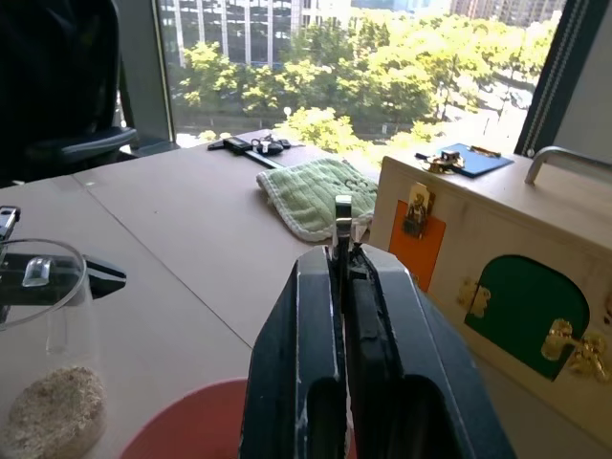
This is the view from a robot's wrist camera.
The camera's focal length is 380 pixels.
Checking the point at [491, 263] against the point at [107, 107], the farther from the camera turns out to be the point at [107, 107].
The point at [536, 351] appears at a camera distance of 0.245m.
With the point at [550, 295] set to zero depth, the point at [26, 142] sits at 0.630m.
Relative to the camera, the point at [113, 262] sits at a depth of 0.398m.
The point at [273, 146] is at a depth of 0.682m.
